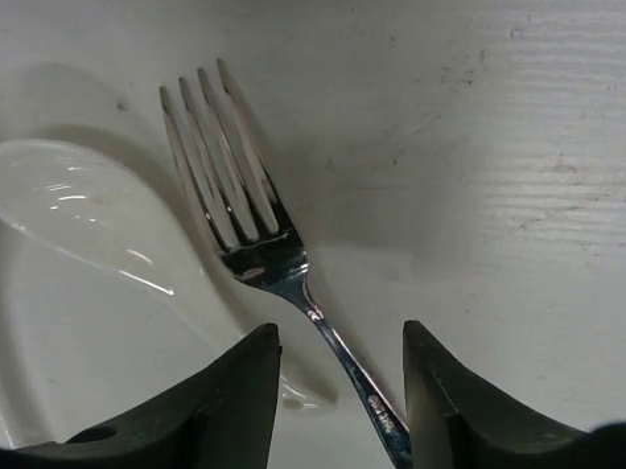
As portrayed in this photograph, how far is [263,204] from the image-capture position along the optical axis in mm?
155

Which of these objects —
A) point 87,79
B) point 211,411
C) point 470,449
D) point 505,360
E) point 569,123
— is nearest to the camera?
point 470,449

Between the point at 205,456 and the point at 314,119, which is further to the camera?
the point at 314,119

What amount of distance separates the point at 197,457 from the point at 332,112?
9.3 centimetres

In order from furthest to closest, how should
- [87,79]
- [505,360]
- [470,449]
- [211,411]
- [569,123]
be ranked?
[505,360]
[87,79]
[569,123]
[211,411]
[470,449]

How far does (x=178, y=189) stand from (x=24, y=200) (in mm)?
44

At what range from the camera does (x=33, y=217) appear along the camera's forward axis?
6.42 inches

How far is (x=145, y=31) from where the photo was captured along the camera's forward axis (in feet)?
0.453

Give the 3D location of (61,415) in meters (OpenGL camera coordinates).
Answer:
(-0.110, -0.080, -0.234)

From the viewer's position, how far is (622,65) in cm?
11.8

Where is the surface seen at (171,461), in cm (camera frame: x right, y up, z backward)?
(-1.8, -2.9, -6.6)

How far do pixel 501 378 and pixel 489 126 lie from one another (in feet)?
0.298

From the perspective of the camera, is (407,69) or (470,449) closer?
(470,449)

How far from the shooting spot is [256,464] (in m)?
0.115

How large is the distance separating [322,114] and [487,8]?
4.7 cm

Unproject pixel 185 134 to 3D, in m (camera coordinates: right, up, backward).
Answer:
(-0.035, 0.028, -0.151)

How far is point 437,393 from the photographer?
8.8cm

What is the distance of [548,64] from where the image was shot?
122mm

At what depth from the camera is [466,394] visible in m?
0.087

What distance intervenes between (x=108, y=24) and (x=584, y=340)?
0.540ft

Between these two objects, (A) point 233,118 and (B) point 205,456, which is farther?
(A) point 233,118

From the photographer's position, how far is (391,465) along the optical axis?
0.693 feet

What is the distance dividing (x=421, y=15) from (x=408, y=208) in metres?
0.051
